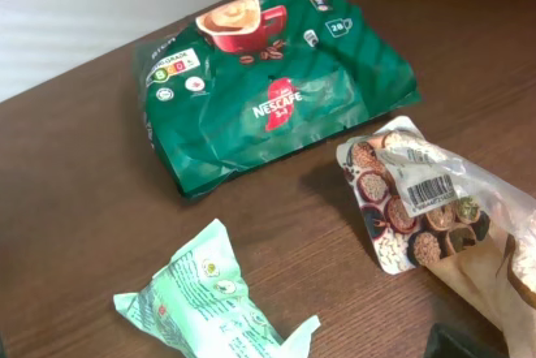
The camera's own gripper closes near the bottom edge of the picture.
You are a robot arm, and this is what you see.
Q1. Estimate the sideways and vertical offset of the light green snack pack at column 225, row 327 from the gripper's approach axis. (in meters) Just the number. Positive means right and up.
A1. 0.005, -0.081

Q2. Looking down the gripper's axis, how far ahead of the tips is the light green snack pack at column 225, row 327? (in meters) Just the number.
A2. 0.092

